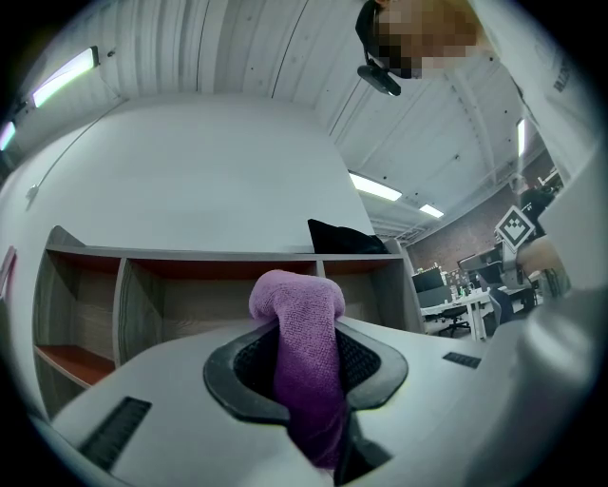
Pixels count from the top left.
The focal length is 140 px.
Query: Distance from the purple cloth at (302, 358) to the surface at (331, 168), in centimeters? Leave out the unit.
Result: 73.9
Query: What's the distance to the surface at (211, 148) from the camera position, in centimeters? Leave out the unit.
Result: 45.3
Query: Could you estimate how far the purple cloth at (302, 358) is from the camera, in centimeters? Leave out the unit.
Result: 7.2
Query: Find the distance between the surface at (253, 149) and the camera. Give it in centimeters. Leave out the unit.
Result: 52.6
